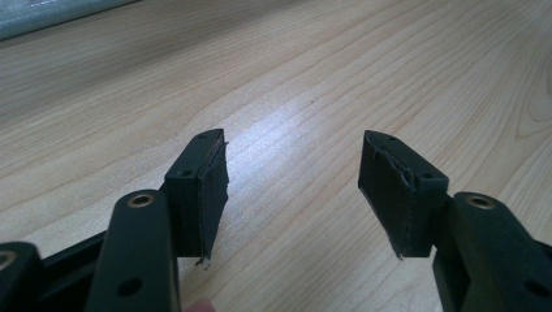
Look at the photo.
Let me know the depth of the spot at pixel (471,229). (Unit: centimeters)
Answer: Roughly 6 cm.
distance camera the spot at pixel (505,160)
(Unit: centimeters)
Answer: Somewhere near 18 cm.
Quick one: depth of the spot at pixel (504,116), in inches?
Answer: Roughly 8 in.
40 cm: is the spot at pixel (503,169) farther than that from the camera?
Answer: no
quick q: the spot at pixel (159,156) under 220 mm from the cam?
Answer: yes
